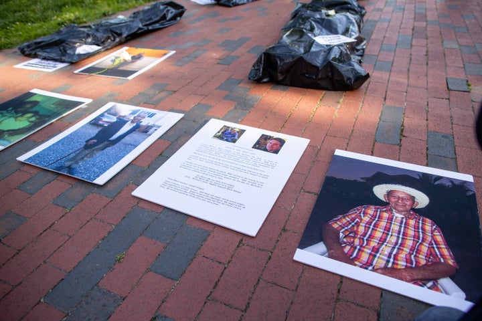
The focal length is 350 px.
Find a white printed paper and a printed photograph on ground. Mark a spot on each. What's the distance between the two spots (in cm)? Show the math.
White printed paper: at (226, 175), depth ≈ 113.4 cm
Printed photograph on ground: at (397, 229), depth ≈ 92.8 cm
Gap across the image ≈ 47.8 cm
Depth gap = 113.4 − 92.8 = 20.6 cm
Total distance = √(gap across the image² + depth gap²) = √(47.8² + 20.6²) = 52.0 cm
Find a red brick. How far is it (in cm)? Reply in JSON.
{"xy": [132, 266], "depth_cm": 91.4}
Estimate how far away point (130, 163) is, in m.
1.235
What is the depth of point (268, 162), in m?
1.172
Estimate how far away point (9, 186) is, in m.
1.197
